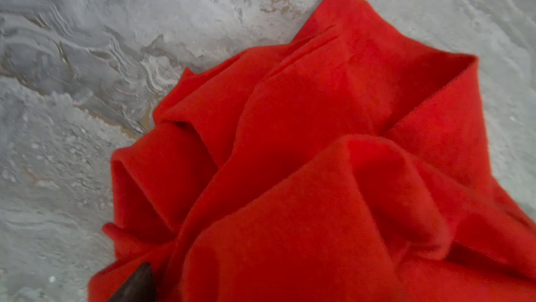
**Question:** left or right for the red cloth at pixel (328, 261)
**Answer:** That's right.

